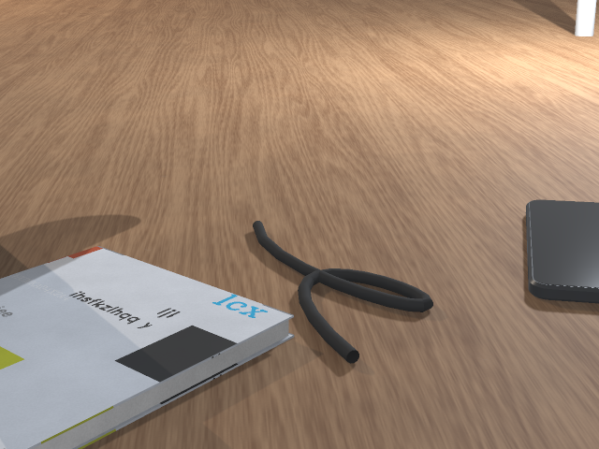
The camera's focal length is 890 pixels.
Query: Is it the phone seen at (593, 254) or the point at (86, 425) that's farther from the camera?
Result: The phone seen at (593, 254)
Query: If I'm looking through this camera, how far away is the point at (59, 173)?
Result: 67.0cm
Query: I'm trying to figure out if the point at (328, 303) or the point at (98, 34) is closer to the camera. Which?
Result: The point at (328, 303)
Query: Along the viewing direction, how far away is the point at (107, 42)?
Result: 136.4cm
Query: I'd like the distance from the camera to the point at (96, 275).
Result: 44.9cm
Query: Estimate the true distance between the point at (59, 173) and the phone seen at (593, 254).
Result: 39.5cm
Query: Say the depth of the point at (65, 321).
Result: 39.9cm
